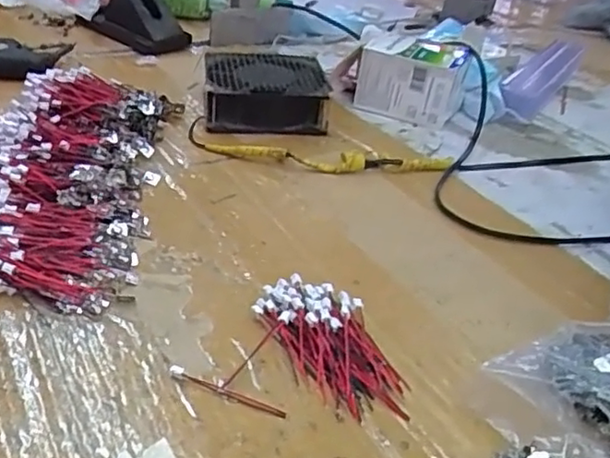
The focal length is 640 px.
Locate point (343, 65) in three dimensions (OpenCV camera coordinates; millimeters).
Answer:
(40, -170, 669)

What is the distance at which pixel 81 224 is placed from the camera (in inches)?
16.51

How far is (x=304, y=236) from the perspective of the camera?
460 millimetres

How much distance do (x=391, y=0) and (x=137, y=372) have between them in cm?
93.4

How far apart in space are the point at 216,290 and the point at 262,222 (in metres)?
0.092

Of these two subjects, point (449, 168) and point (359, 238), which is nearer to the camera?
point (359, 238)

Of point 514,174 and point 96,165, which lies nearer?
point 96,165

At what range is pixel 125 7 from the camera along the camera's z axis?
785 millimetres

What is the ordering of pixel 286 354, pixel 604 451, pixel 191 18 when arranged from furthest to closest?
pixel 191 18, pixel 286 354, pixel 604 451

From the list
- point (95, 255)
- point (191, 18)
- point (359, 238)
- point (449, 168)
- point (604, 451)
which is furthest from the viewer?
point (191, 18)

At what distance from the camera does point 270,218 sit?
47.8cm

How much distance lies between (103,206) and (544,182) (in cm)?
37.1

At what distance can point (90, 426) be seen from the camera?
29.7 centimetres

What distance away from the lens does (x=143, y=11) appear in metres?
0.773

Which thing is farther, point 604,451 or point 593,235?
point 593,235

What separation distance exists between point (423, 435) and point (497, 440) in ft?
0.116

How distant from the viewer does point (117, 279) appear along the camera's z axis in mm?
388

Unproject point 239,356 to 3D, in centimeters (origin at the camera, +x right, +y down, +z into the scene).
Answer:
(-3.5, 6.9, 34.6)

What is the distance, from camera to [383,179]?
54.1 cm

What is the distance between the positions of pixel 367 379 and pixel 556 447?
9.3cm

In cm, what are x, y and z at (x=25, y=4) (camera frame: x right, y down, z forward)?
(-37.3, -30.0, 83.8)

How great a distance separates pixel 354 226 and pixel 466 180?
13.9 cm

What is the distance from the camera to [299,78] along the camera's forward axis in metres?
0.620
